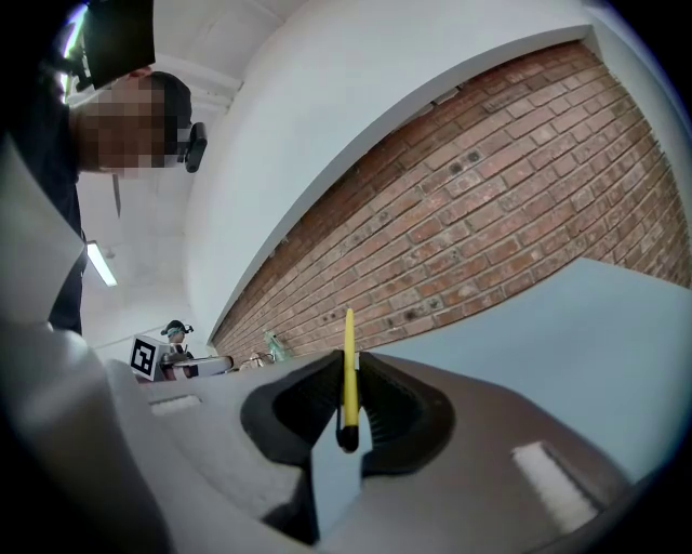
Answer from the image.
Give me the range from the camera to the slim yellow utility knife located at <348, 373>. Answer in mm. Use a full sentence. -> The range from the camera to the slim yellow utility knife located at <348, 373> is 100 mm.
i need the depth for the surface at <328, 247>
Answer in mm. Use a full sentence. -> Seen from the camera, the surface at <328, 247> lies at a depth of 696 mm.
From where this photo was taken, how far away is the surface at <247, 250> in mm? Use a full sentence. -> From the lens, the surface at <247, 250> is about 813 mm away.
